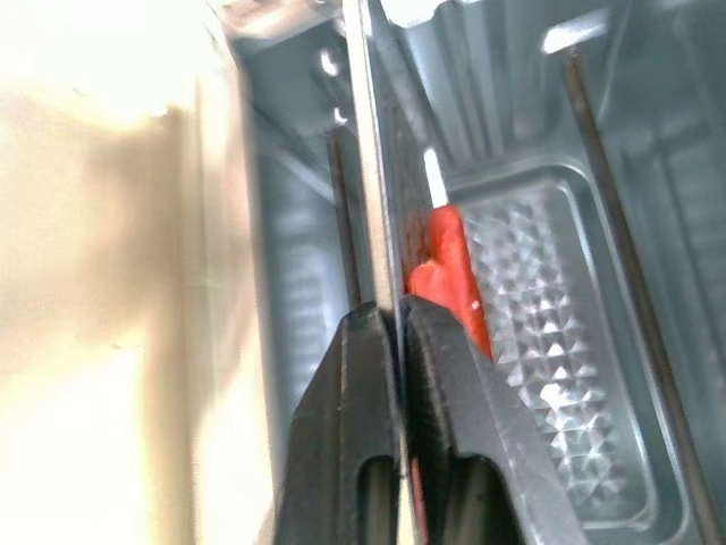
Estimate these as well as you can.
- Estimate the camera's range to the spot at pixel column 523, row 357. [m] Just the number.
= 0.296
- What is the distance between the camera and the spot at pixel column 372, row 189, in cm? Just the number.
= 9.6
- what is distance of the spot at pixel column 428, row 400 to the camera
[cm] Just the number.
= 6.6
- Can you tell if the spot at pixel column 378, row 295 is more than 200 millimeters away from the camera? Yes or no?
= No.
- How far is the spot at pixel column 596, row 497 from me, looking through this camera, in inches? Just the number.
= 10.4
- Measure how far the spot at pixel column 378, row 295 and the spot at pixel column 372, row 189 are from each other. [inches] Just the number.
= 0.9
